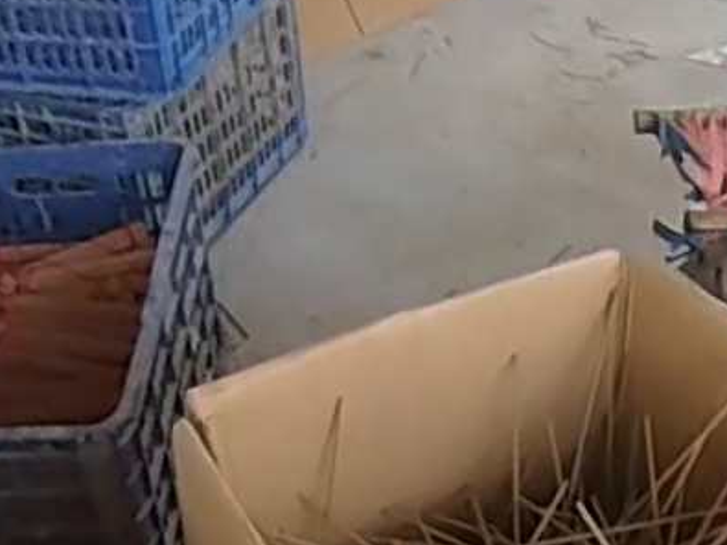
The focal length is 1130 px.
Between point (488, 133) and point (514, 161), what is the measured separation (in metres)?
0.104

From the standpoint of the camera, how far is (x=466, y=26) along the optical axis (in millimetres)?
2097

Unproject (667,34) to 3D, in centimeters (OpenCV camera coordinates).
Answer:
(54.4, -42.7, 201.2)

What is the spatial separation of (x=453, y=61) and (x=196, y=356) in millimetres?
973

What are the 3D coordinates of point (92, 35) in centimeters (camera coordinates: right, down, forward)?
(-30.9, -27.0, 131.7)

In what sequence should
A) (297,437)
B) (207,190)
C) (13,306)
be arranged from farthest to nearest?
(207,190) → (13,306) → (297,437)

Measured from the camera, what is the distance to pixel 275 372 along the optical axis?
0.758m

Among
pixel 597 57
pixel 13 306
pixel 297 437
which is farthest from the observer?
pixel 597 57

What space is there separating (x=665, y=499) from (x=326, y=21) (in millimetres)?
1440

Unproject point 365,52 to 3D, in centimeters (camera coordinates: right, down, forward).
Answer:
(0.4, -39.0, 201.7)

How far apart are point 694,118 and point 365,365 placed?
2.069 ft

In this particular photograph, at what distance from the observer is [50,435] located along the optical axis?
0.901 m

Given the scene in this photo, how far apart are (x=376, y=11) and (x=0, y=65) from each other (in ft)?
2.891

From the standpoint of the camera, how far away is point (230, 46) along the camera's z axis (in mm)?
1501

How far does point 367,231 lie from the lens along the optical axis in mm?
1567

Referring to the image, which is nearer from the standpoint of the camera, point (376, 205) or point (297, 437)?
point (297, 437)

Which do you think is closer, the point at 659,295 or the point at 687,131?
the point at 659,295

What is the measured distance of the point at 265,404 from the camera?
0.761m

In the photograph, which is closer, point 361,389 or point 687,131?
point 361,389

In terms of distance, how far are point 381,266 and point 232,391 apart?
2.482 feet

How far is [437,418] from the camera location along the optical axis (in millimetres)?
841

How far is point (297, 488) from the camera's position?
808 millimetres

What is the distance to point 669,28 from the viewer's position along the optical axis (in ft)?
6.633
